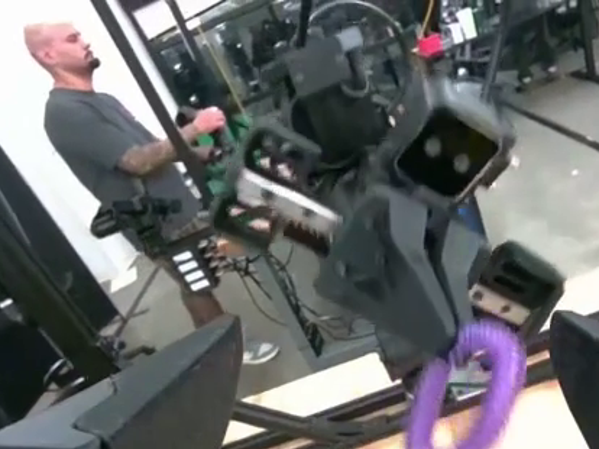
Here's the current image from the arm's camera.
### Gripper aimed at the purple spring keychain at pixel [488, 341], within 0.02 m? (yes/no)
no

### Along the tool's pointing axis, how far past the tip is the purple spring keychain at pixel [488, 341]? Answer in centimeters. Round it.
4 cm

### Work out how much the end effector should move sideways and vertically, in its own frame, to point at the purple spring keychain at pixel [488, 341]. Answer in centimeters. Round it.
3 cm to the right, 3 cm down

